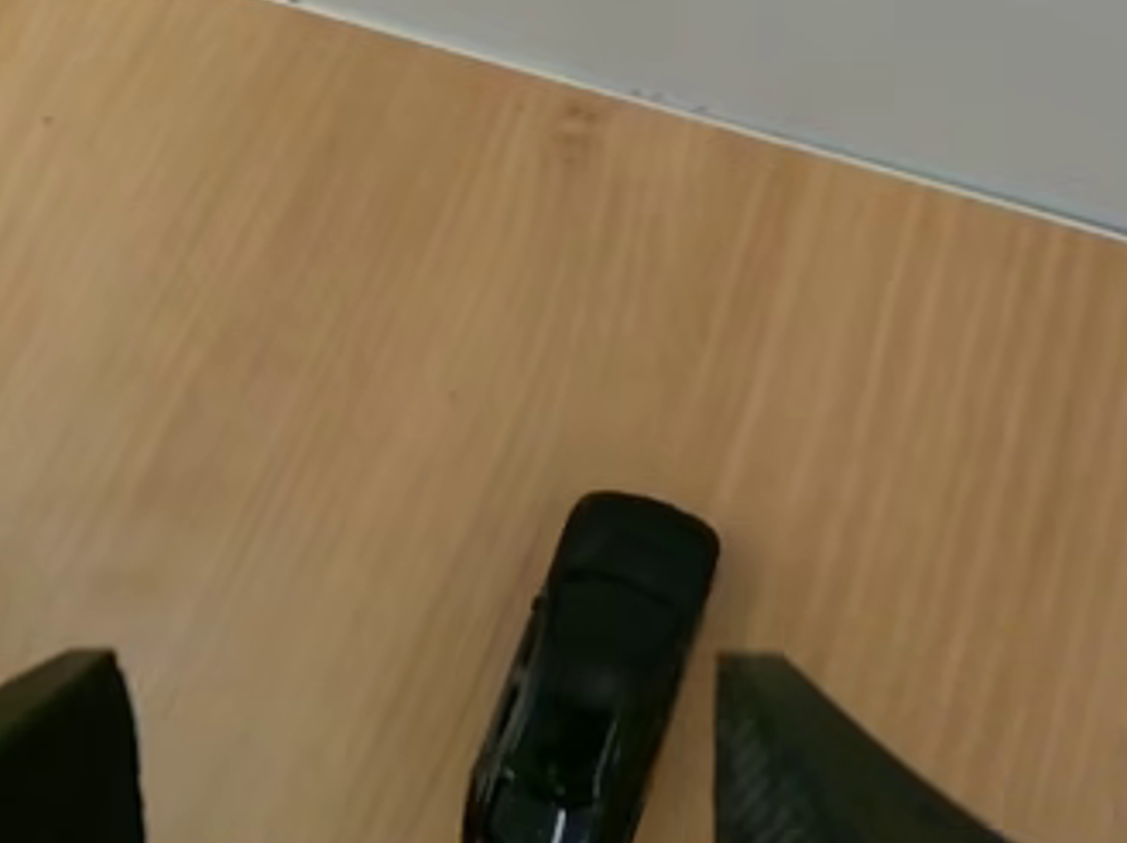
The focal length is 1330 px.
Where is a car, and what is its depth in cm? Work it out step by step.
Pixel: (590, 697)
Edge pixels: (510, 670), (671, 720)
Size in the image = √((671 − 510)² + (720 − 670)²) = 169 px
Physical size ≈ 2.7 cm
Depth = focal length × physical size / size in the image = 1330 × 2.7 / 169 = 21.2 cm
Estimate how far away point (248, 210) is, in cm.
27.6
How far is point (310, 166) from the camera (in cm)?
28.0
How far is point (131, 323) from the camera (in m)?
0.269
